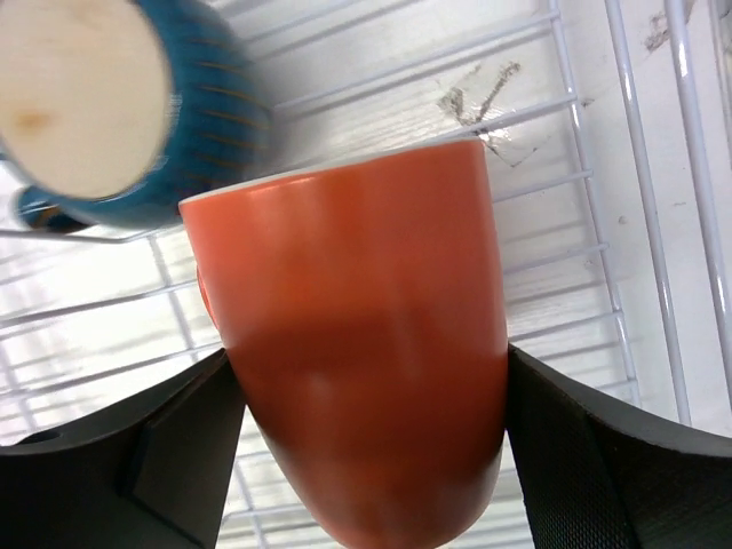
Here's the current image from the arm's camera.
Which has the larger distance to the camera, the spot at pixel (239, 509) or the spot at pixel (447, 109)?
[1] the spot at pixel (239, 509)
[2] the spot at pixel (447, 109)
1
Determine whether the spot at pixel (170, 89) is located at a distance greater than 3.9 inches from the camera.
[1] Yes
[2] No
1
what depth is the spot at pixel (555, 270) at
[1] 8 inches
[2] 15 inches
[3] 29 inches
1
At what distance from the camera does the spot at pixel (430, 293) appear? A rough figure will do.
4 inches.
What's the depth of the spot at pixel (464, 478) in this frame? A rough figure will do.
4 inches.
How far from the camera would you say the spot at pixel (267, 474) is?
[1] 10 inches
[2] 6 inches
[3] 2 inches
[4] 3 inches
1
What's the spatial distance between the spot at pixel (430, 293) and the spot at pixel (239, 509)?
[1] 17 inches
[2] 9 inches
2
